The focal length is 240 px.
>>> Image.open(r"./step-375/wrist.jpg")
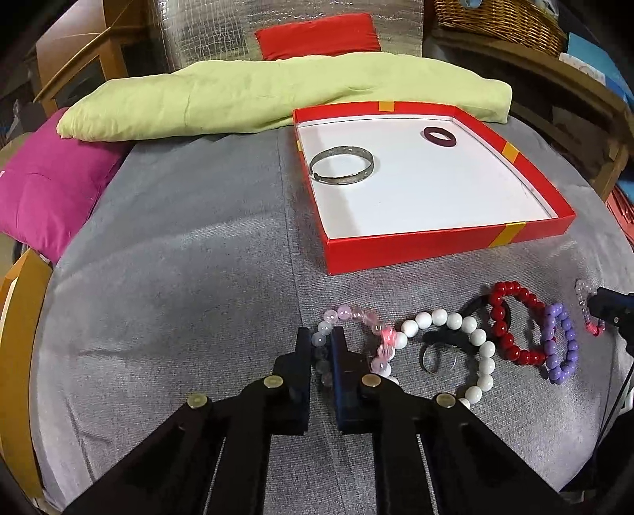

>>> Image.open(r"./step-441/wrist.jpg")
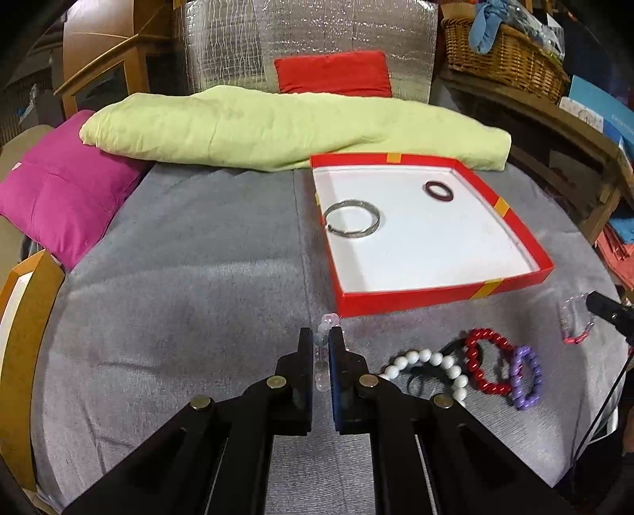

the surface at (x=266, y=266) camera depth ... 23cm.
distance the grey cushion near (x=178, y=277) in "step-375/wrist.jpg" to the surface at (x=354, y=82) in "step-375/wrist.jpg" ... 37cm.
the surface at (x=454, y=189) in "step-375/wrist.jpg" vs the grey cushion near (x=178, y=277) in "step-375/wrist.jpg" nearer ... The grey cushion near (x=178, y=277) in "step-375/wrist.jpg".
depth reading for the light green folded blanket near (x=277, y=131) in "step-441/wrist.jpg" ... 34cm.
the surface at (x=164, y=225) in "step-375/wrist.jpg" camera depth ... 21cm.
